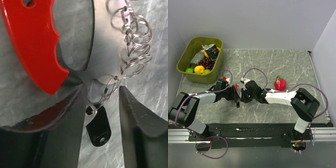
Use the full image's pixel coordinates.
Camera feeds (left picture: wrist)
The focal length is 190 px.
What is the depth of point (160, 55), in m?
0.206
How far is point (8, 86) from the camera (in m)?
0.120
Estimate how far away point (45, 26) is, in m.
0.111
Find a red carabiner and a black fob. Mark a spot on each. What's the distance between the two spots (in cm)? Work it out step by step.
Red carabiner: pixel (28, 12), depth ≈ 10.4 cm
Black fob: pixel (99, 124), depth ≈ 17.5 cm
Difference across the image ≈ 9.1 cm
Depth difference = 17.5 - 10.4 = 7.1 cm
Total distance = √(difference across the image² + depth difference²) = √(9.1² + 7.1²) = 11.5 cm
